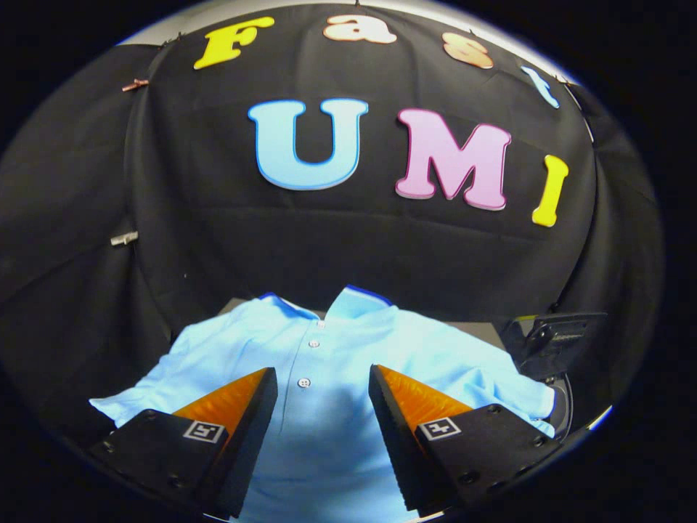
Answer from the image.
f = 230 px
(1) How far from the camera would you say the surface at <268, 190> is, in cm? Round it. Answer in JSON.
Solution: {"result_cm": 63}
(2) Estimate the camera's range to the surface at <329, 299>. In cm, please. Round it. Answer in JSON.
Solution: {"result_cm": 79}
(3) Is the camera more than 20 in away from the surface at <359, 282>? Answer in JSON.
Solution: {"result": true}
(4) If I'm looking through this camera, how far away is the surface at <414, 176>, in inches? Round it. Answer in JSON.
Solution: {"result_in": 24}
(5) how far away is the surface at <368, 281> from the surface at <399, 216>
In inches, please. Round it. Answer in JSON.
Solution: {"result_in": 10}
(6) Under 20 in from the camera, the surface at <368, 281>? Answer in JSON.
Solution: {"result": false}
